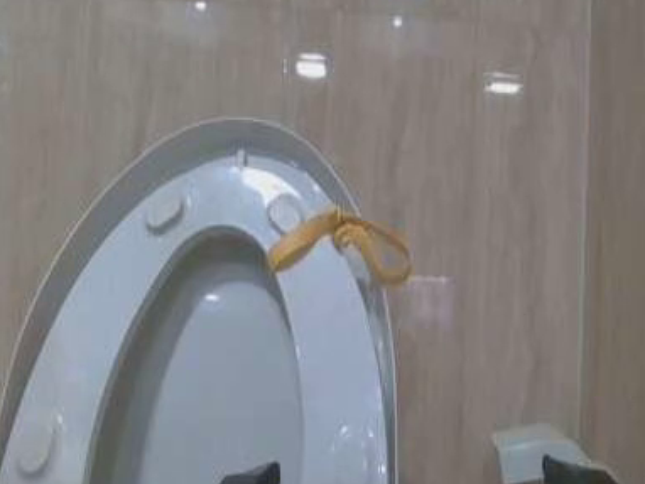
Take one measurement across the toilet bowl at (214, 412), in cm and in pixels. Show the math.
True size ≈ 37.6 cm
Edge pixels: (0, 412), (394, 412)
Size in the image = 394 - 0 = 394 px
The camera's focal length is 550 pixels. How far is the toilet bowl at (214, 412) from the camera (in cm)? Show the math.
Distance from the camera = focal length · true size / size in the image = 550 · 37.6 / 394 = 52.5 cm
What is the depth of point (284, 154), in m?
0.61
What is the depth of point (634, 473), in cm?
53.9
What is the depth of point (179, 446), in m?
0.56
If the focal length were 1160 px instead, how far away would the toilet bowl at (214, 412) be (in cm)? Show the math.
Distance from the camera = focal length · true size / size in the image = 1160 · 37.6 / 394 = 110.7 cm
